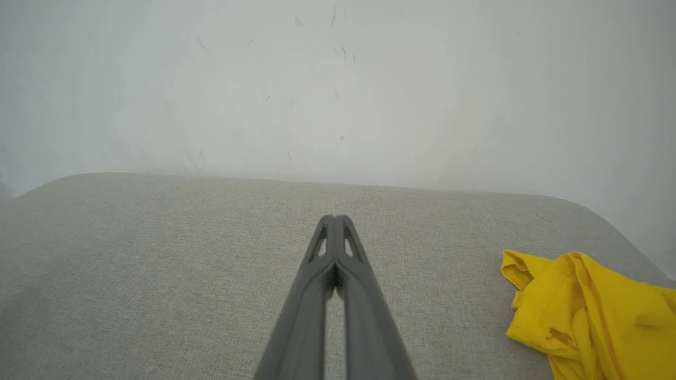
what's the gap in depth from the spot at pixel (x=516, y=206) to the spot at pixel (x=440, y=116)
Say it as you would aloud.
one hundred four millimetres
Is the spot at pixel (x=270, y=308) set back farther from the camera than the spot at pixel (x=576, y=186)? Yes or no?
no
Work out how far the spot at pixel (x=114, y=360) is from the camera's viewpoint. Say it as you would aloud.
two hundred eight millimetres
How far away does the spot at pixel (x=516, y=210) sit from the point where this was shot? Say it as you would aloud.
three hundred ninety-three millimetres
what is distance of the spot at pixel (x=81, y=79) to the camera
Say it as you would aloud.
six hundred one millimetres
